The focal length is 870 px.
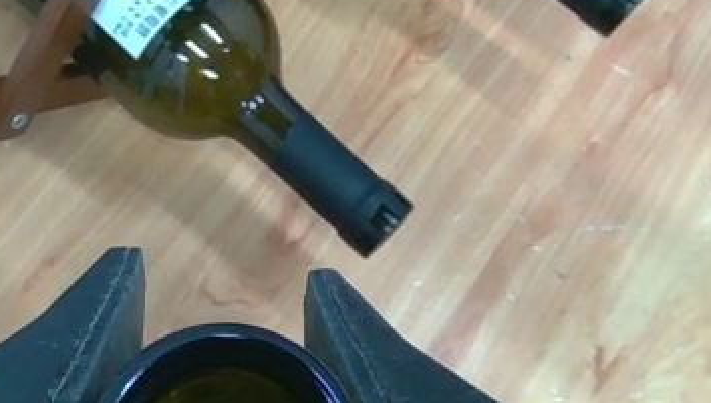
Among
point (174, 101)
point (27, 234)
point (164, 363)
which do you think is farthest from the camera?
point (27, 234)

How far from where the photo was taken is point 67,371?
91 mm

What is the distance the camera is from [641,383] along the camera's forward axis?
0.432 m

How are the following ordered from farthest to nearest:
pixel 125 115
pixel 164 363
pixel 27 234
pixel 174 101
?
pixel 125 115
pixel 27 234
pixel 174 101
pixel 164 363

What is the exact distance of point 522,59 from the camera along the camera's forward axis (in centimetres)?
48.0

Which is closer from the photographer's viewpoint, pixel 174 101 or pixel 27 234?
pixel 174 101

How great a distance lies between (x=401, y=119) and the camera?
0.458m

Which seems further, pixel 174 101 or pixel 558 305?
pixel 558 305

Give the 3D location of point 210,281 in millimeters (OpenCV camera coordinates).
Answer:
(-71, 38, 414)

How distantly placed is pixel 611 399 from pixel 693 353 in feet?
0.158

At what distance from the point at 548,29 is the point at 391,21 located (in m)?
0.086

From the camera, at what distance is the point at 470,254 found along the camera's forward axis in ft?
1.441

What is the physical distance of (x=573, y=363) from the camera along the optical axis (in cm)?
42.9

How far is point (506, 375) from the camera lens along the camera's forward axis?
0.423 meters

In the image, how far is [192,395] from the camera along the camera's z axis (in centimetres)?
9.3

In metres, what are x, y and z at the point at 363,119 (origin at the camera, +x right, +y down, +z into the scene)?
(0.003, -0.042, 0.454)

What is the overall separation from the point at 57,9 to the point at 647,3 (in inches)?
13.28

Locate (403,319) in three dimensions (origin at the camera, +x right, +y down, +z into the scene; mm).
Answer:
(21, 56, 424)

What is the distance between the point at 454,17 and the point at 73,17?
9.28 inches

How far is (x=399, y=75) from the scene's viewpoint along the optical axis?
46.6cm

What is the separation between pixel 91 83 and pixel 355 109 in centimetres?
14.1

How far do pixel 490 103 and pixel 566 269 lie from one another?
9.3cm

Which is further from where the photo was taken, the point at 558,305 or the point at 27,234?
the point at 558,305
